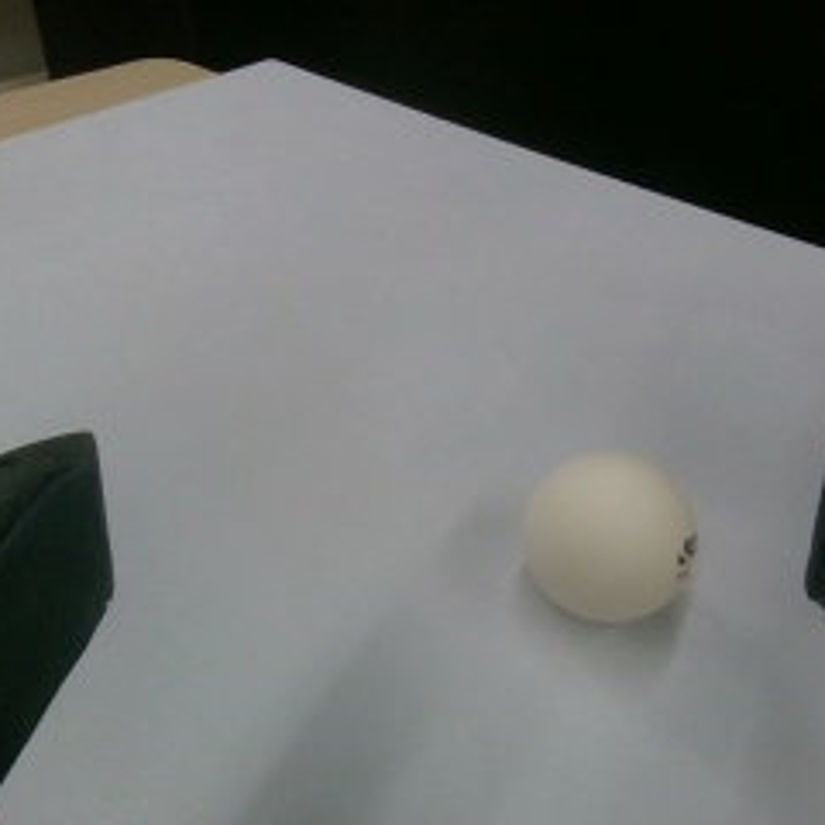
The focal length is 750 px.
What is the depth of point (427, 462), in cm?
22.3
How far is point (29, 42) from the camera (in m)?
1.472
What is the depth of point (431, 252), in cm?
31.4
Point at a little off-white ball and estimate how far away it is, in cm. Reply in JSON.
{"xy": [606, 520], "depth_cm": 16.4}
